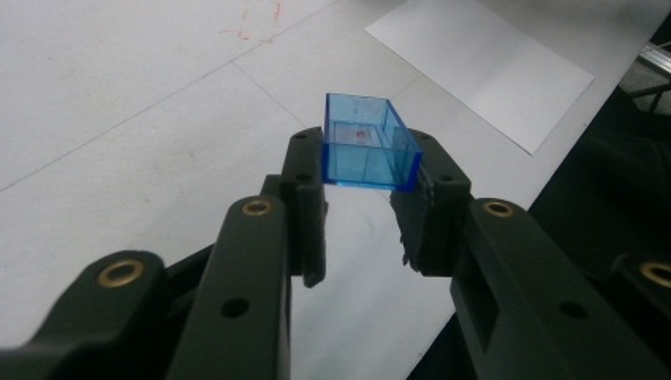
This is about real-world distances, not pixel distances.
Input: Report the point-to-point distance between the spot at pixel (336, 231) and the spot at pixel (360, 311).
Output: 4.1 cm
Input: does the spot at pixel (21, 190) sit further than 7 cm away from the lens
Output: yes
Input: Tell me by how much the spot at pixel (580, 208) is farther from the camera than the spot at pixel (336, 231).
Output: 3.0 cm
